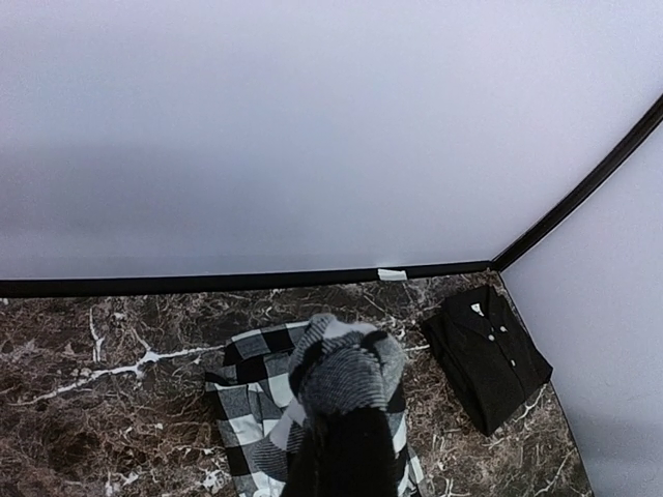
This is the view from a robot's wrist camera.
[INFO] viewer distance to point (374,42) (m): 0.279
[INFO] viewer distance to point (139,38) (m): 0.210
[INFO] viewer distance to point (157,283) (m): 0.456
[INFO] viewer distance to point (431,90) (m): 0.343
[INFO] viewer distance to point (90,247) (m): 0.371
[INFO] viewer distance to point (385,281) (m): 0.616
